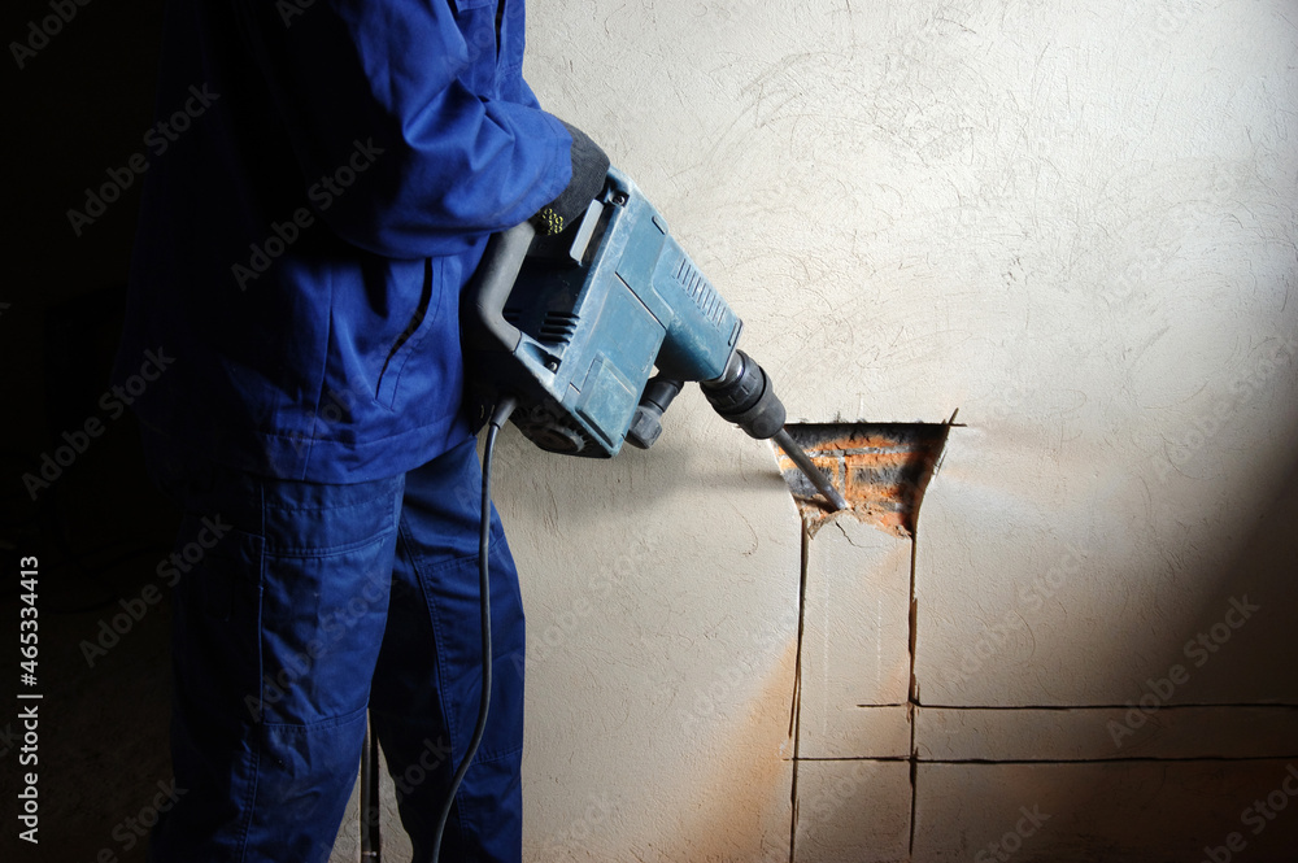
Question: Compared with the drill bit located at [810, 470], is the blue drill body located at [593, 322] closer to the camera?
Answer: Yes.

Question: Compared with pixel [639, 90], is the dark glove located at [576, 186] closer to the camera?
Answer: Yes.

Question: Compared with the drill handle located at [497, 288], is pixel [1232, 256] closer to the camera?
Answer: No.

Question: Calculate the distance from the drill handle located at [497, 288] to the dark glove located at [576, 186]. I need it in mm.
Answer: 178 mm.

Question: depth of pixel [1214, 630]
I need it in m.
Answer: 2.082 m.

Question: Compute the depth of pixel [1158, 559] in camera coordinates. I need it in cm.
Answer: 205.0 cm.

